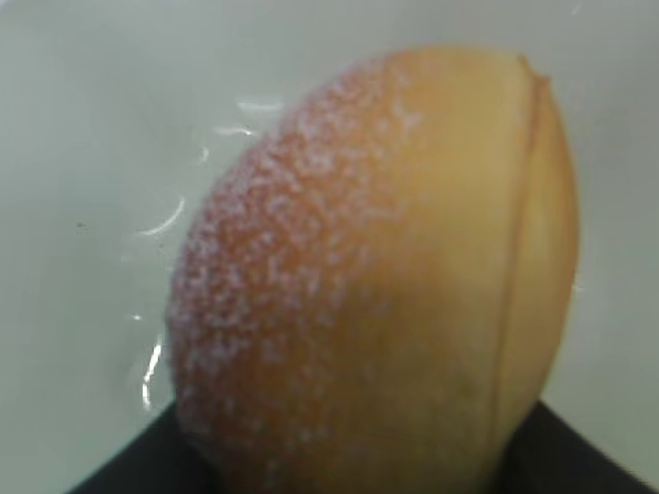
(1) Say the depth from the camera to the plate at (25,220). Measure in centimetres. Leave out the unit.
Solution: 17.2
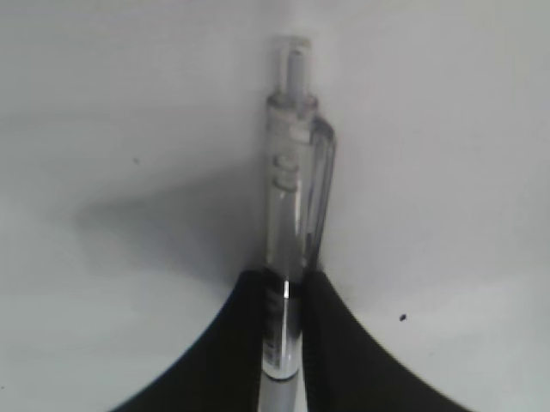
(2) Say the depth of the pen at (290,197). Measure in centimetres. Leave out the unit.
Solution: 9.4
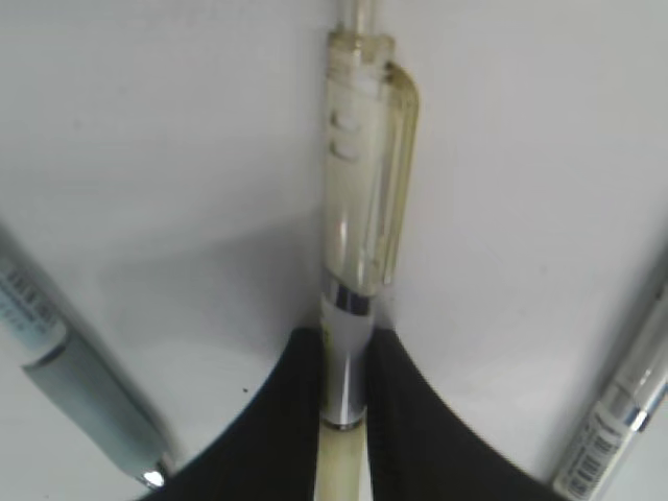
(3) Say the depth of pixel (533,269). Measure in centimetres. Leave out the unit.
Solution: 11.0
